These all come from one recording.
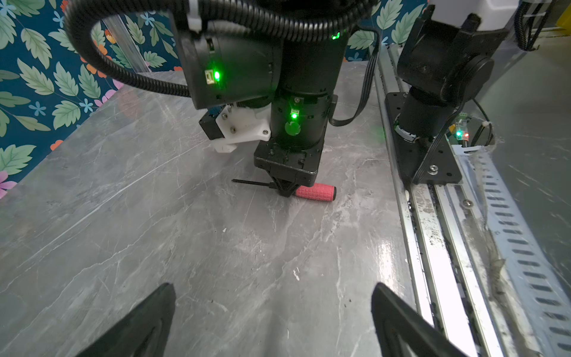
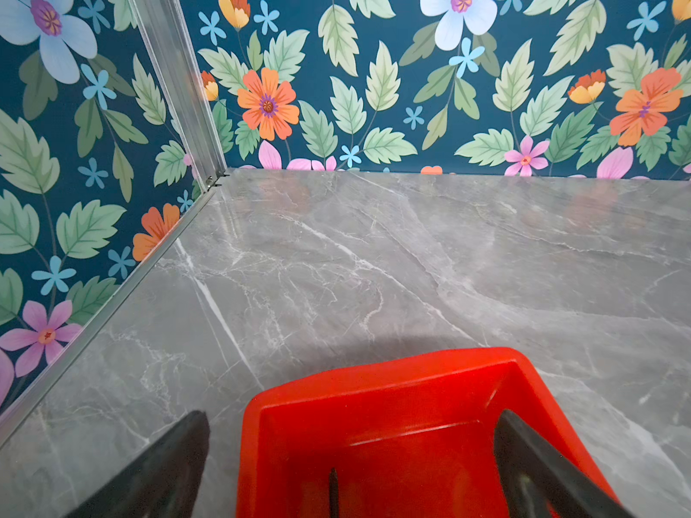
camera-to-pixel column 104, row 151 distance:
32.5 centimeters
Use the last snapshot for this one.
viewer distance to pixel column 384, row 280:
27.0 centimeters
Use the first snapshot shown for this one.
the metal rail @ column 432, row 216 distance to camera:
25.5 centimeters
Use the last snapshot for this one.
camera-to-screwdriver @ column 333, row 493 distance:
15.0 centimeters
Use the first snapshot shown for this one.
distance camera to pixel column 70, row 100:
51.2 centimeters
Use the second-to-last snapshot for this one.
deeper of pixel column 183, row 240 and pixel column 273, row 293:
pixel column 183, row 240
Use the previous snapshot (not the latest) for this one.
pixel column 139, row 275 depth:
26.1 centimeters
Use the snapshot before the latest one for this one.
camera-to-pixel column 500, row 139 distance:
31.1 centimeters
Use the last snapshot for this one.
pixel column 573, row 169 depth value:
41.5 centimeters
